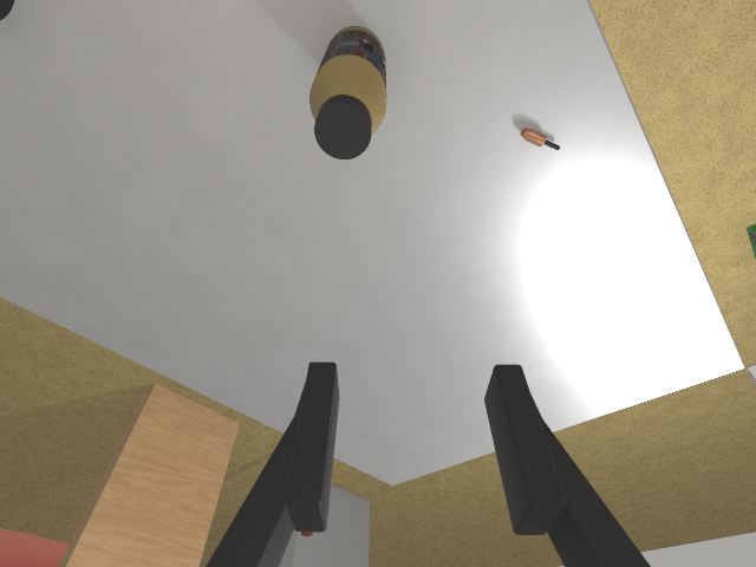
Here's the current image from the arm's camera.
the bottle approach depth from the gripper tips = 16.1 cm
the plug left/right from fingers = Right by 12.6 cm
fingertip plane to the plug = 28.1 cm
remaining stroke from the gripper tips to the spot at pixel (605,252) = 29.6 cm
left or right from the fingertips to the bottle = Left
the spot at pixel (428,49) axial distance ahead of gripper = 28.8 cm
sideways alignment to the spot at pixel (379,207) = Left by 1.2 cm
